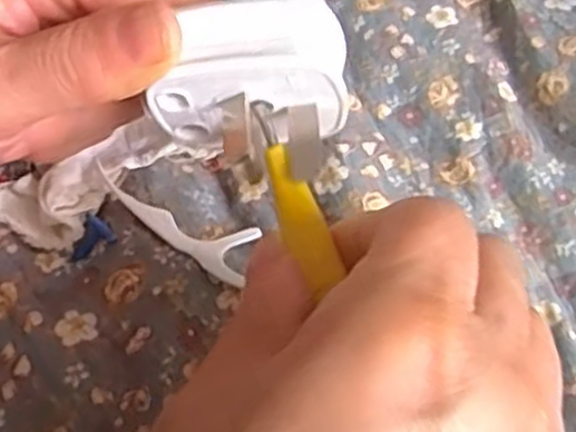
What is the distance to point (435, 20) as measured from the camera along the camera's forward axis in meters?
0.296

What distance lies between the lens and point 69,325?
23.4 centimetres

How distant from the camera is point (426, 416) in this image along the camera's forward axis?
0.445 ft

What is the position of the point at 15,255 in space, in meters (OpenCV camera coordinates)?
(-0.084, 0.012, 0.246)

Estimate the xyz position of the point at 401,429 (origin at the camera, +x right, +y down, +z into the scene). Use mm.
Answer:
(19, 35, 134)

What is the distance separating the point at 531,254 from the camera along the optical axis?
0.259 meters

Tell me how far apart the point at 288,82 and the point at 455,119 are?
97mm

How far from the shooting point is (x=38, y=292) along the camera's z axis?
0.784 ft

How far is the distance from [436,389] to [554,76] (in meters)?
0.177

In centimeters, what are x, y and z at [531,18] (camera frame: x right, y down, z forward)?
(9.1, -7.4, 29.3)

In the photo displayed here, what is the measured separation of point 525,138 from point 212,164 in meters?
0.107

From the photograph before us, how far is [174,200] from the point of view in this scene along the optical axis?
0.258m

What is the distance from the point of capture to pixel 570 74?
27.9cm

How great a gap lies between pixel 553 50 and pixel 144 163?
0.151 metres

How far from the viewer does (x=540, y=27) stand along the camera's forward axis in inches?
11.50

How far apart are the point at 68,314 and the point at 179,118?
0.230ft

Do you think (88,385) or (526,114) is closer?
(88,385)

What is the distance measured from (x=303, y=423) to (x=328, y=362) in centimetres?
1.1

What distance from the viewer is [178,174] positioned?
0.881ft
